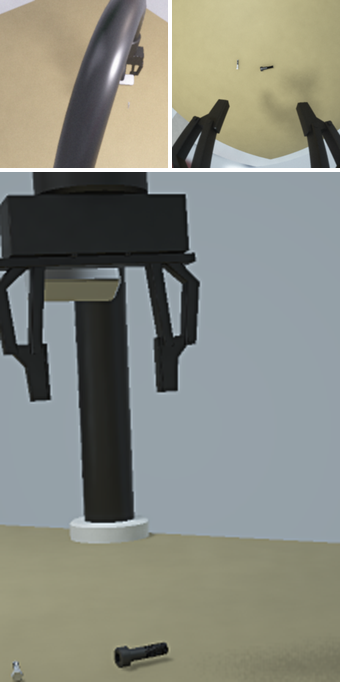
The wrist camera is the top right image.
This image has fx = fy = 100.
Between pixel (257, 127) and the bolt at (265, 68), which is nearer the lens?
The bolt at (265, 68)
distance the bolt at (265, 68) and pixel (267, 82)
0.049 metres
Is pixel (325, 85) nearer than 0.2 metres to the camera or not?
Nope
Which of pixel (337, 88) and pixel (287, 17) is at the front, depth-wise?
Pixel (287, 17)
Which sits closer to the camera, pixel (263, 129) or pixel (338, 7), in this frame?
Pixel (338, 7)
